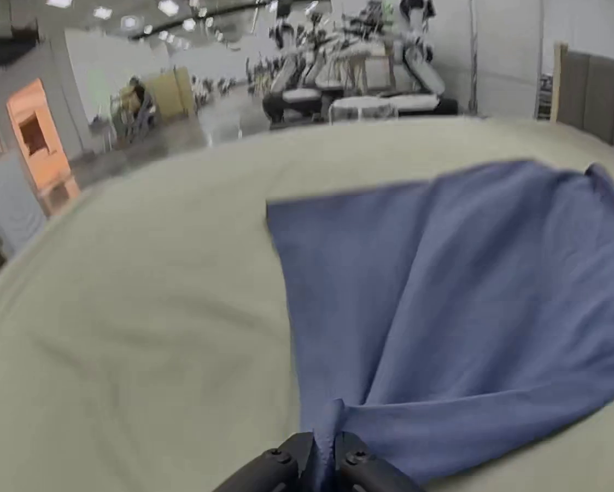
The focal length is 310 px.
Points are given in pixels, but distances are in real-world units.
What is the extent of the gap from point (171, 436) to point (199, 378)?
52 millimetres

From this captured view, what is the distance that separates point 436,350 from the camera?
0.184 metres

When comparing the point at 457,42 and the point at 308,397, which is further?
the point at 457,42

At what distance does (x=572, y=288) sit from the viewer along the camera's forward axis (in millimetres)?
206

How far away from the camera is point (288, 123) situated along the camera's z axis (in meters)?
3.733

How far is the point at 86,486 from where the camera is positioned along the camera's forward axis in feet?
0.468

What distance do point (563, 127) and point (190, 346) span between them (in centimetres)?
148.1

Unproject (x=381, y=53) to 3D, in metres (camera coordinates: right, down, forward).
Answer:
(0.847, -2.368, 3.289)

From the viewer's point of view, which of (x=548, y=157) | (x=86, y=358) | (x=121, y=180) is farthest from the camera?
(x=121, y=180)

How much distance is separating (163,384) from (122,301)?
155mm

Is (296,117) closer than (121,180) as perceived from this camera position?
No

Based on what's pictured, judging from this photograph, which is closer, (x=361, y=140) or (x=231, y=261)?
(x=231, y=261)

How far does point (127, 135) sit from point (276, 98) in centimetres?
443.9

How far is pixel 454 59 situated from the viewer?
124.73 inches

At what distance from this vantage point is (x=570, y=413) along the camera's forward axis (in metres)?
0.123

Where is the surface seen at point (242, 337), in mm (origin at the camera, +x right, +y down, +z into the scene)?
(-55, 76, 251)

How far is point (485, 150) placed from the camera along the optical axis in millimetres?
624

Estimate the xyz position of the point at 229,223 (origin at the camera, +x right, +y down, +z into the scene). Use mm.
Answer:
(-110, -34, 439)

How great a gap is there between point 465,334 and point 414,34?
103.19 inches

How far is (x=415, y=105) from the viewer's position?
233.1 cm

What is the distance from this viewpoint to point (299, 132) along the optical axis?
0.932 meters

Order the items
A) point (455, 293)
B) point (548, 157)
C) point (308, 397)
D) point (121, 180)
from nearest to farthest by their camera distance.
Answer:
point (308, 397) < point (455, 293) < point (548, 157) < point (121, 180)

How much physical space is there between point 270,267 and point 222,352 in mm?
115
